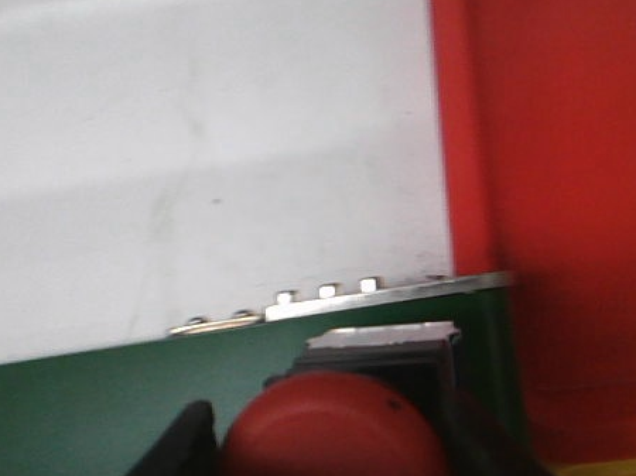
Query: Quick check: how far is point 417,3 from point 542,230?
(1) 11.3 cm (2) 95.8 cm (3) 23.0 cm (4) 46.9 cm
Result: 1
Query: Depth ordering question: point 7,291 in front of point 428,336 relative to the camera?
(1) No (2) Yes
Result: 1
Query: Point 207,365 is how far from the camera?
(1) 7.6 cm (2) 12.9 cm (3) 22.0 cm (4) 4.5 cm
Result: 3
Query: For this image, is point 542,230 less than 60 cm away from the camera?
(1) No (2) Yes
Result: 2
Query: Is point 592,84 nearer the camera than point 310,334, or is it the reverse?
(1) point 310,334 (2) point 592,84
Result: 1
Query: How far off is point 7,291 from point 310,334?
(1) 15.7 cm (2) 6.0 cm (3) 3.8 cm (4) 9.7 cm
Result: 1
